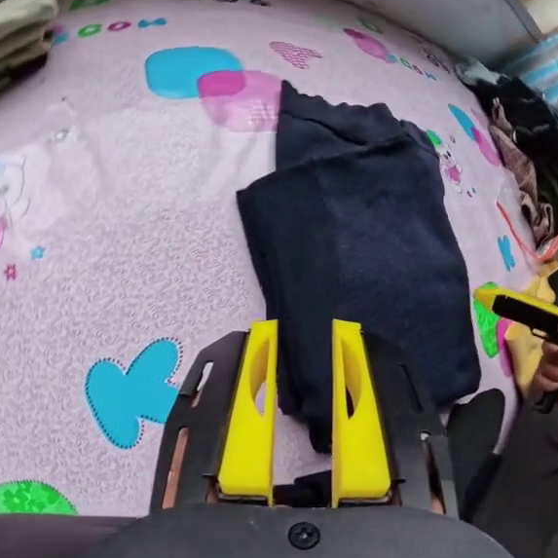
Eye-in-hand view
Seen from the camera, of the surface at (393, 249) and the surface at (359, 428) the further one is the surface at (393, 249).
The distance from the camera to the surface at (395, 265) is 30.4 centimeters.
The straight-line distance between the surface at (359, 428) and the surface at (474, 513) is 45.6 centimeters.
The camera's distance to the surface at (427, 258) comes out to 32.3 centimeters.
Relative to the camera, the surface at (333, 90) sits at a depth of 43.7 centimeters.
